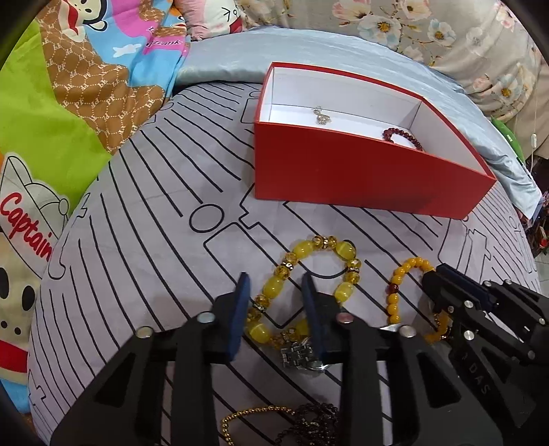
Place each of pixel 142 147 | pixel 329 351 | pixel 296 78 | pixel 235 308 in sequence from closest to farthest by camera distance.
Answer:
pixel 329 351
pixel 235 308
pixel 142 147
pixel 296 78

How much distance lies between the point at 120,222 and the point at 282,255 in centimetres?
13.3

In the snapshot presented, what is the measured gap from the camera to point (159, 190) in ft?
0.527

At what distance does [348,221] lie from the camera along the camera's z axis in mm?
155

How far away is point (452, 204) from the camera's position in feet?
0.482

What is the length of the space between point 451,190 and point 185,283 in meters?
0.218

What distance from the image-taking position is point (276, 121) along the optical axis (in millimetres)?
230

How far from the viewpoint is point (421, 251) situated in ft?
0.468

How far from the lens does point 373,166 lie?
0.125 meters

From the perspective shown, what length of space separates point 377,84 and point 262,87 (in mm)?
181

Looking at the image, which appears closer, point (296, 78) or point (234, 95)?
point (296, 78)

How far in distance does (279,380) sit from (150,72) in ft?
1.487

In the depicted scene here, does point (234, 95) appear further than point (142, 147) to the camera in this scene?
Yes

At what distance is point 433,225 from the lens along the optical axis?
15.8 cm

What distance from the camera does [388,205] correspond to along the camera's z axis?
158 mm

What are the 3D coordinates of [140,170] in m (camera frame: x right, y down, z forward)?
(-0.132, -0.052, 0.173)

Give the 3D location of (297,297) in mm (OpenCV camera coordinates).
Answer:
(14, 45, 123)
